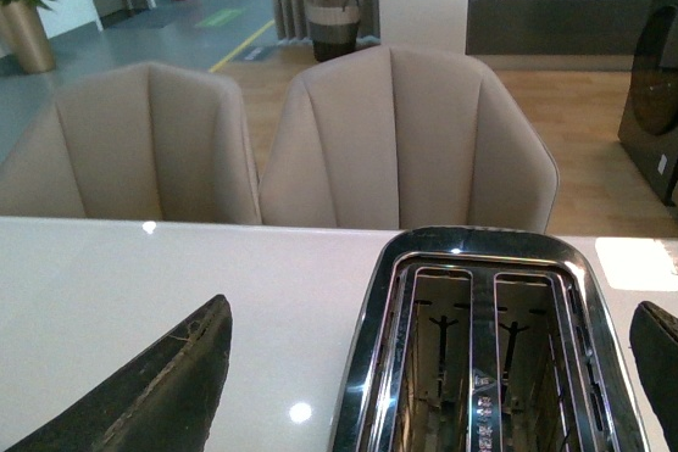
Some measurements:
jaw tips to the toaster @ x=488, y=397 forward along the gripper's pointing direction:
93 millimeters.
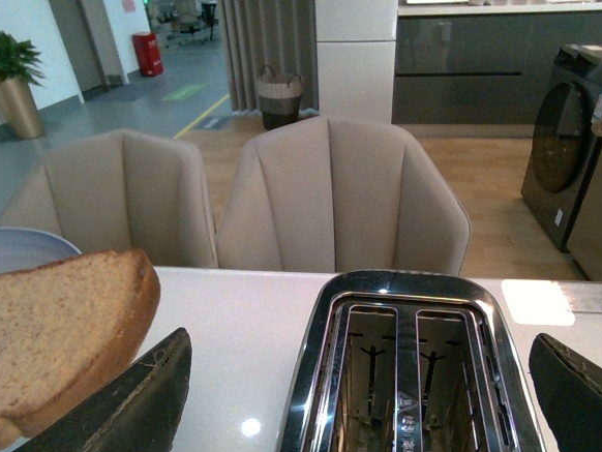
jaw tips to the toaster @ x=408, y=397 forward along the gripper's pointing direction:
105 millimeters.
